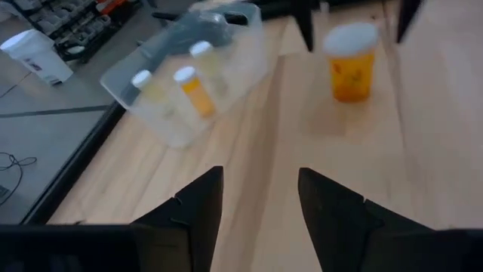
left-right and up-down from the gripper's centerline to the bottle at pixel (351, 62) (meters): 0.09 right, 0.05 up
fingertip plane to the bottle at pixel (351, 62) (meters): 0.13
